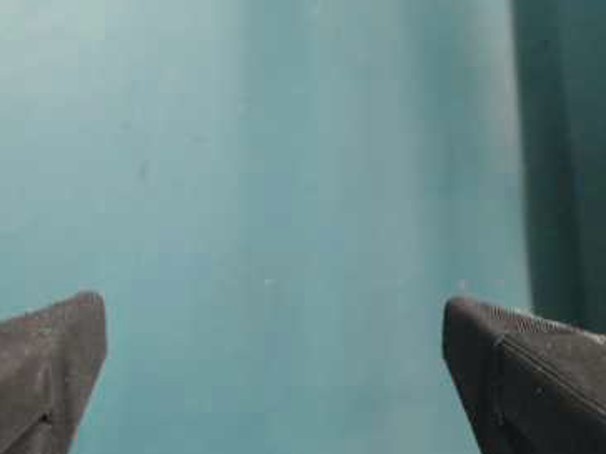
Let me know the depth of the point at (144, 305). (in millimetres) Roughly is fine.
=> 261
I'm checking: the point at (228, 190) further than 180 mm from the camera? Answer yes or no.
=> Yes.
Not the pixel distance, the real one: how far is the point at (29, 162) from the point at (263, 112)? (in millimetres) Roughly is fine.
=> 64
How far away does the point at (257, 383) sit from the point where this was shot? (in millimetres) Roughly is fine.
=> 255
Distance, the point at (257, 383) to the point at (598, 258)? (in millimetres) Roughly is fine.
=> 95
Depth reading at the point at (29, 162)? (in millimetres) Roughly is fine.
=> 275
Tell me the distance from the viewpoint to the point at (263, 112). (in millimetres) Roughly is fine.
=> 289
